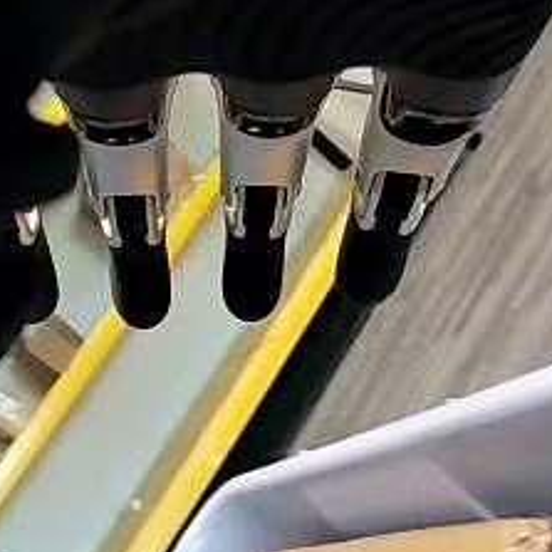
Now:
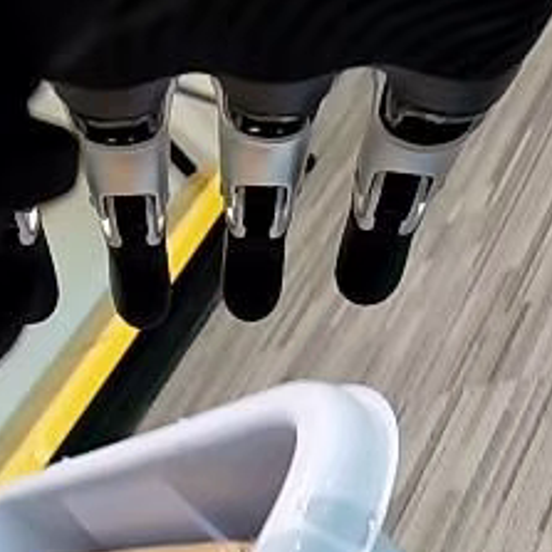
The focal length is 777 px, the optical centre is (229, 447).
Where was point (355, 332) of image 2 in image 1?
[542, 313]
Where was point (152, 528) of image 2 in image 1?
[405, 514]
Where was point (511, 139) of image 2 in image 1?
out of view
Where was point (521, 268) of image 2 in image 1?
out of view
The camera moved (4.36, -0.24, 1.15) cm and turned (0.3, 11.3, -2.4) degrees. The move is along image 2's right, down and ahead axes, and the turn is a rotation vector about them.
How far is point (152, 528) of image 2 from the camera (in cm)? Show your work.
Same point in image 1: (405, 514)
Lens distortion: small
Corrected for the turn = (405, 514) rotated by (-0.3, -11.3, 2.4) degrees = (246, 520)
Shift in x = 246 − 152 = 94 px
Pixels from centre = 246 − 229 = 17 px
Depth = (focal length × move right − pixels from centre × move ahead) ÷ shift = (777 × 4.36 − 17 × 1.15) ÷ 94 = (3387.72 − 19.55) ÷ 94 = 3368.17 ÷ 94 = 35.8 cm
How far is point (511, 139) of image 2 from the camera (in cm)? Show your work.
Same point in image 1: out of view, so can't triangulate
Depth by eye ≈ 118.9 cm
